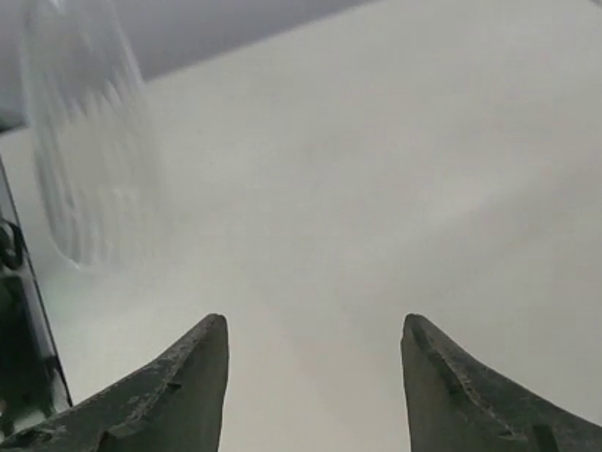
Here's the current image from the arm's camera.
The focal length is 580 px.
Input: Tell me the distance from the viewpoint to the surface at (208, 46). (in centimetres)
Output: 75.7 centimeters.
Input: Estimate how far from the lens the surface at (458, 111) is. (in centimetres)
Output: 60.2 centimeters.
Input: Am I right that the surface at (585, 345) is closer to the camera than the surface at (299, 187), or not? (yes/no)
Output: Yes.
